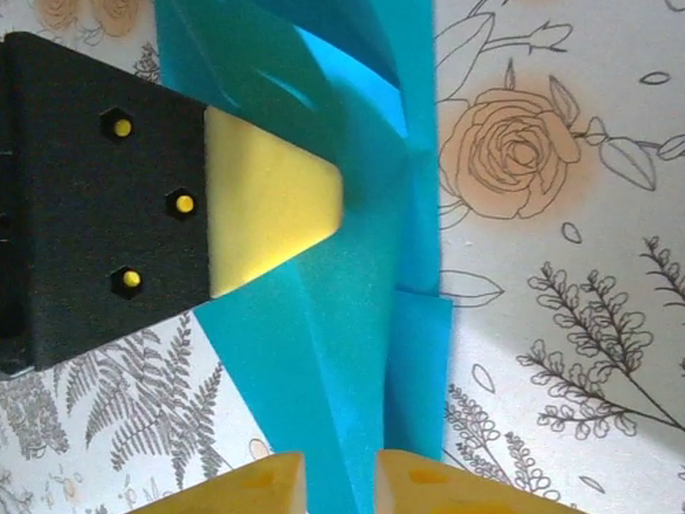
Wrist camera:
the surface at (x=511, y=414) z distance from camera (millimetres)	116
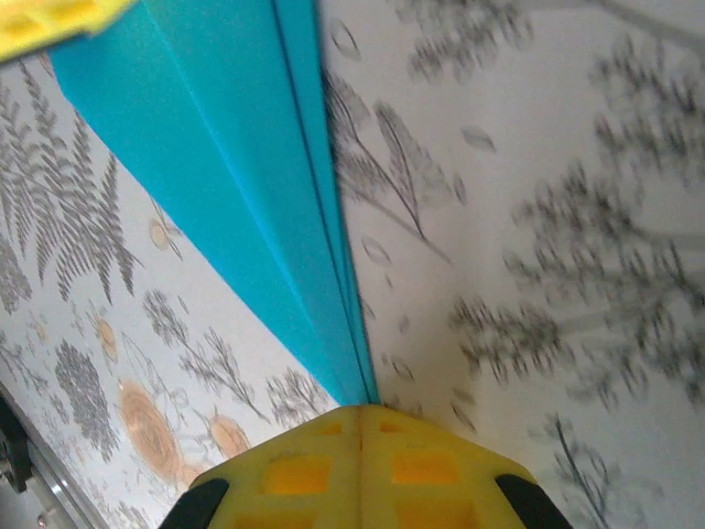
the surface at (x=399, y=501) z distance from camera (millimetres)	58
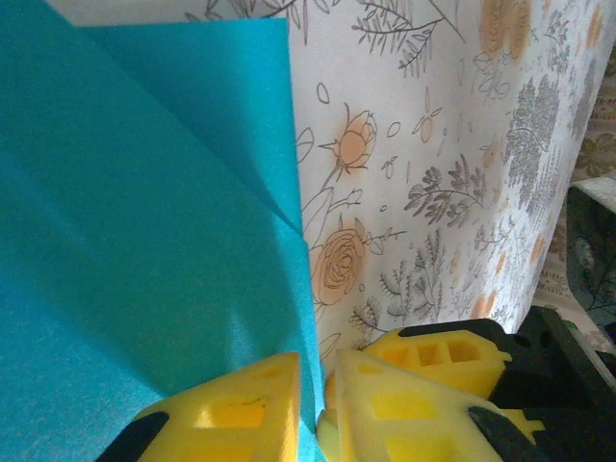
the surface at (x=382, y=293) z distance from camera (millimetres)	153
